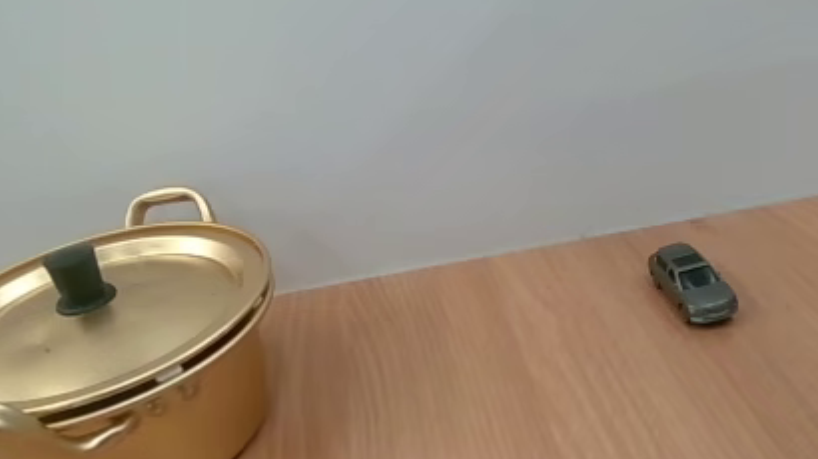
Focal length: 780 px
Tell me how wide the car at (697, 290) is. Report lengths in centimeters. Approximately 2.9 centimeters.
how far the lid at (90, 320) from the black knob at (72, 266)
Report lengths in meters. Approximately 0.025 meters.
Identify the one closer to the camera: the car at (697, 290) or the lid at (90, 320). The lid.
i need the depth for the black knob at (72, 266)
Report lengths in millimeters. Approximately 342 millimeters.
